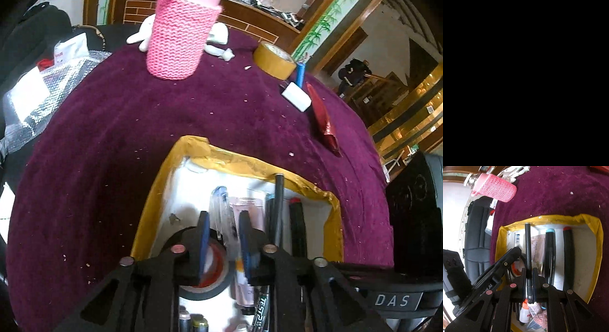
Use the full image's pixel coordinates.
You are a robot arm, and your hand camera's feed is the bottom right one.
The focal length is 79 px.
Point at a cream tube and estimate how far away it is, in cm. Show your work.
Pixel: (537, 247)
Edges: (538, 235), (538, 270)
Apparent size = 270 - 235 = 35 px
Physical size ≈ 6.4 cm
Depth = focal length * physical size / apparent size = 79 * 6.4 / 35 = 14.4 cm
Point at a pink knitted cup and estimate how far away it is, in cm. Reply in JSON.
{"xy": [497, 189], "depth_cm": 17.1}
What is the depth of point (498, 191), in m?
0.183
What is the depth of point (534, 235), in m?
0.149
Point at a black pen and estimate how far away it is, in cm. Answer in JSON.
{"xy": [528, 247], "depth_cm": 12.0}
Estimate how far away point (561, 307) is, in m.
0.045
